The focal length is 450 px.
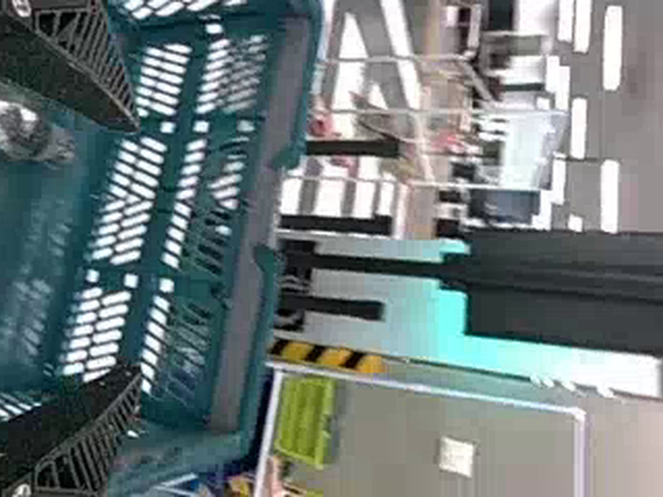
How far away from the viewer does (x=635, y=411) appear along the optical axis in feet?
5.53

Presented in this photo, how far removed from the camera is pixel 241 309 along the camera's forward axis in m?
0.40

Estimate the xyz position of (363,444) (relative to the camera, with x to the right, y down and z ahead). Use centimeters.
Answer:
(13.8, 85.4, 196.4)

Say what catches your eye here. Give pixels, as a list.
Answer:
- bottle [1,119]

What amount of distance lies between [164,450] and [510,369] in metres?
1.83

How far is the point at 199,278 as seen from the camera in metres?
0.43

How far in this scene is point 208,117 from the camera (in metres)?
0.47

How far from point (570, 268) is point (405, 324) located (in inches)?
37.81

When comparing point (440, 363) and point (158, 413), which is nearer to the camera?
point (158, 413)

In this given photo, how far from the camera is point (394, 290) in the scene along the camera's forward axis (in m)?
2.13

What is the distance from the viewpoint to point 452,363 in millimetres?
1950

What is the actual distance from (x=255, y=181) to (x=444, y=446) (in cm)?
175.9

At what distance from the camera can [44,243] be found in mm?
451

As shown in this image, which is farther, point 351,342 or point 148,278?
point 351,342

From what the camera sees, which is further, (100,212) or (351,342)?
(351,342)

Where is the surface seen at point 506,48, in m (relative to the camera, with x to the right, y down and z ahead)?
(2.536, -2.905, 6.535)

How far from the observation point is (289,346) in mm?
2187

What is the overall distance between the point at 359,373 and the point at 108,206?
1.57 meters
